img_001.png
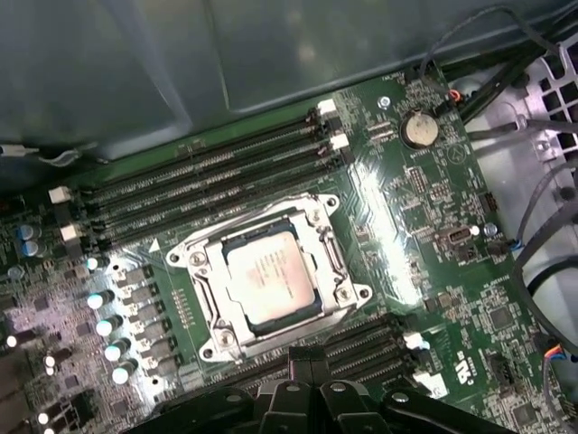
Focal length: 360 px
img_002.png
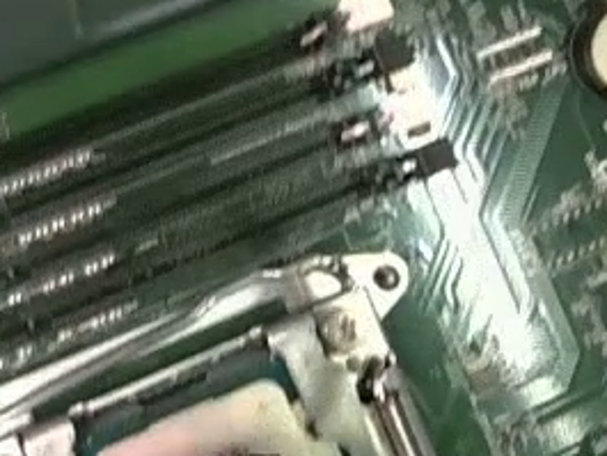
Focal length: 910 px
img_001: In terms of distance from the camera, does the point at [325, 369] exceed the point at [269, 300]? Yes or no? No
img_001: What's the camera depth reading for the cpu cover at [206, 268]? It's roughly 20 cm from the lens.
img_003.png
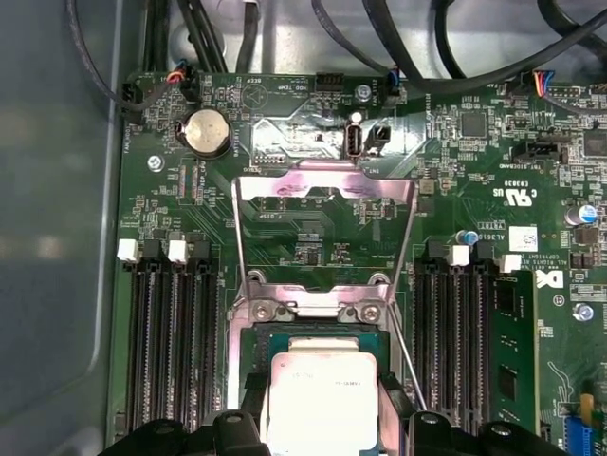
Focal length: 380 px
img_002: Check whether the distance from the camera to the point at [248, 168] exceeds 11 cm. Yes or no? Yes
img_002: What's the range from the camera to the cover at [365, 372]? Maybe 18 cm.
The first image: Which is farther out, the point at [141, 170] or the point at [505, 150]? The point at [505, 150] is more distant.
